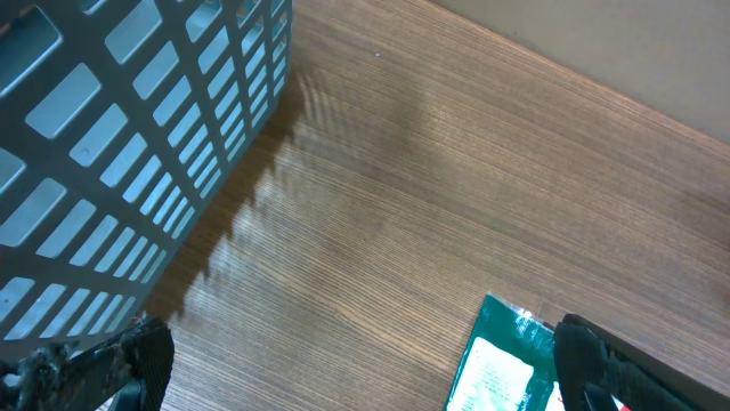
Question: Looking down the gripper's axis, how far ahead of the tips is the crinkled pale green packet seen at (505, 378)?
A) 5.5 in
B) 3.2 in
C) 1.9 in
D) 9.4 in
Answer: A

